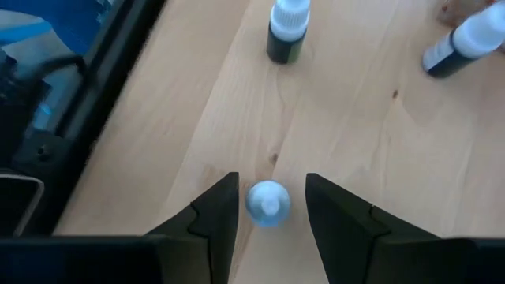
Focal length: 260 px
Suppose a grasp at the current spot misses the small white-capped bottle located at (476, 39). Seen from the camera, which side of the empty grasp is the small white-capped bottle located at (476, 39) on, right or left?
right
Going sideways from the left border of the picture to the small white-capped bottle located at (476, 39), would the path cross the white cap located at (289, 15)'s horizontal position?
yes
